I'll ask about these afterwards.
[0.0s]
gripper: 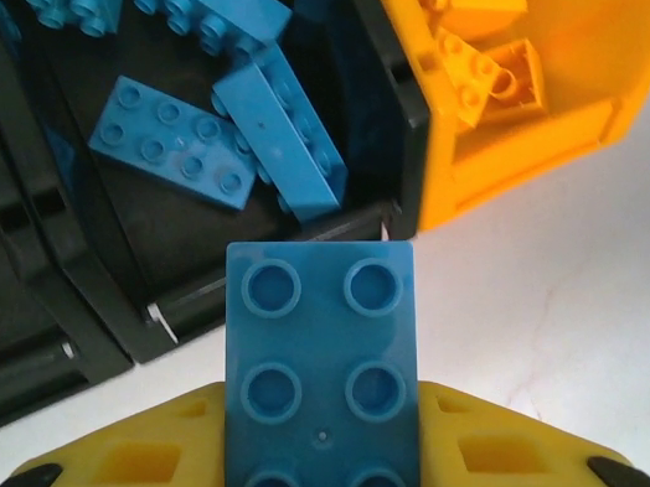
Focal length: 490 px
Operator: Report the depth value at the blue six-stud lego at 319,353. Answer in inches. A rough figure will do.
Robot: Measured from the camera, the blue six-stud lego at 319,353 is 3 inches away.
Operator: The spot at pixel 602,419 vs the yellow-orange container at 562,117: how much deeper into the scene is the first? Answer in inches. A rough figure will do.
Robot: Seen from the camera, the spot at pixel 602,419 lies further off than the yellow-orange container at 562,117 by about 2 inches.
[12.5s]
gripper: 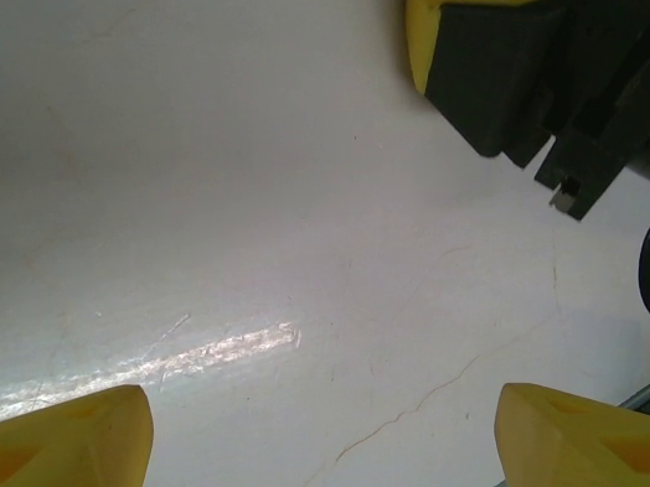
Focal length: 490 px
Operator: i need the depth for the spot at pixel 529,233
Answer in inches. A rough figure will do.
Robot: From the viewpoint of this photo, the spot at pixel 529,233 is 11 inches away.
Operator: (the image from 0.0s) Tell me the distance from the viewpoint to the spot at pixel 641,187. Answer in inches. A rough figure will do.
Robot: Looking through the camera, the spot at pixel 641,187 is about 11 inches away.
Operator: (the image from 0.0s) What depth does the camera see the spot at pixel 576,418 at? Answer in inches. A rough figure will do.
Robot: In camera coordinates, the spot at pixel 576,418 has a depth of 10 inches.
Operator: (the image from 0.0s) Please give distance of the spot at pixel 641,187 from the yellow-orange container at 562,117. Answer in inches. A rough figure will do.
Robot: Going straight from the spot at pixel 641,187 to the yellow-orange container at 562,117 covers 4 inches.
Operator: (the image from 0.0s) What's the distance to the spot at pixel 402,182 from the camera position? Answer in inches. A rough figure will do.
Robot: The spot at pixel 402,182 sits 7 inches from the camera.
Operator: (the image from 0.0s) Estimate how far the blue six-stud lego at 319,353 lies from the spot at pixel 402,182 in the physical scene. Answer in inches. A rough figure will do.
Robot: The spot at pixel 402,182 and the blue six-stud lego at 319,353 sit about 4 inches from each other.
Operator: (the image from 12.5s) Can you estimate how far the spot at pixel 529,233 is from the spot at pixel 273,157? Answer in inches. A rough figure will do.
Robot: The spot at pixel 273,157 and the spot at pixel 529,233 are 7 inches apart.
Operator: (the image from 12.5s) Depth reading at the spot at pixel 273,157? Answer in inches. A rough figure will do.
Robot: The depth of the spot at pixel 273,157 is 6 inches.
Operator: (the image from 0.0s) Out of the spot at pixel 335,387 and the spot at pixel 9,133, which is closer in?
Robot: From the camera's viewpoint, the closer of the spot at pixel 335,387 and the spot at pixel 9,133 is the spot at pixel 335,387.
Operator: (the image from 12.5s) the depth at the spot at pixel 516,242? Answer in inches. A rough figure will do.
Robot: Along the camera's viewing axis, the spot at pixel 516,242 is 10 inches out.
